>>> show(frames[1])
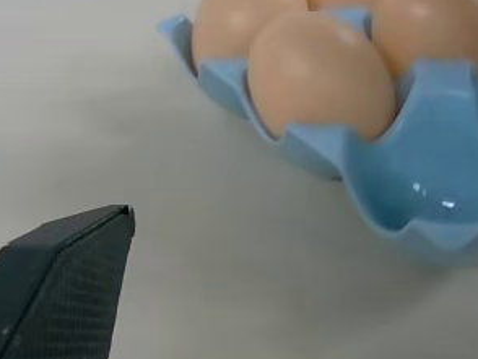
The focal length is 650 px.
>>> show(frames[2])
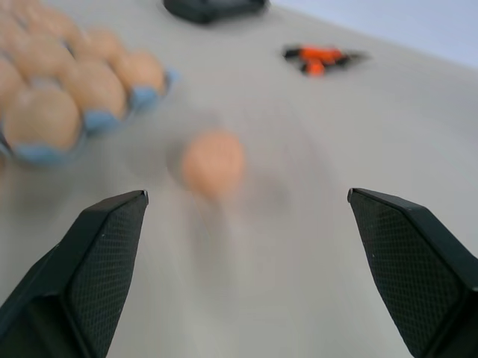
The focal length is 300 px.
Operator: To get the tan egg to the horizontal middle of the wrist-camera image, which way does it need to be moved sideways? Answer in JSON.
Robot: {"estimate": "right"}
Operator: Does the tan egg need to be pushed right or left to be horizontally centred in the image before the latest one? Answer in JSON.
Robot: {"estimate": "left"}
